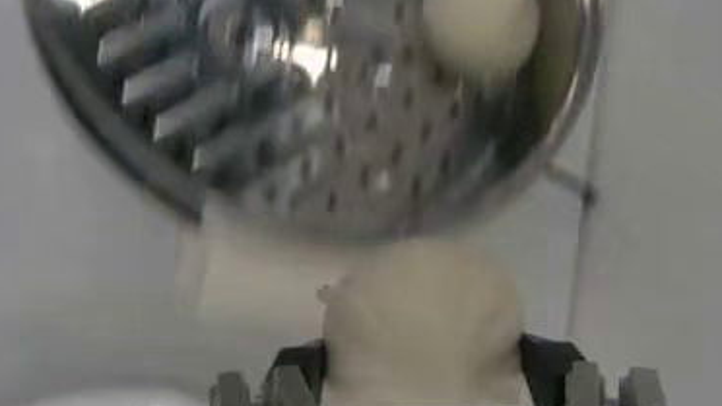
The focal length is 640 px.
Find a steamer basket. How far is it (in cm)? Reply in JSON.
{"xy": [301, 16], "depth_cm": 36.1}
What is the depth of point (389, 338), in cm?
21.2
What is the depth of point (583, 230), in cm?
60.3
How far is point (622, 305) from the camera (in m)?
0.545
